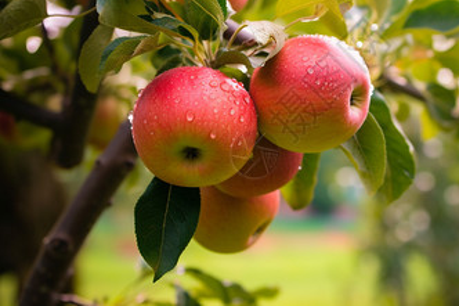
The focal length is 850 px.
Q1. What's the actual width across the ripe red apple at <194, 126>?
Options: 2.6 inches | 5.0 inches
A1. 2.6 inches

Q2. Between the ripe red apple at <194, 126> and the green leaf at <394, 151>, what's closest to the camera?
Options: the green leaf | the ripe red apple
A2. the ripe red apple

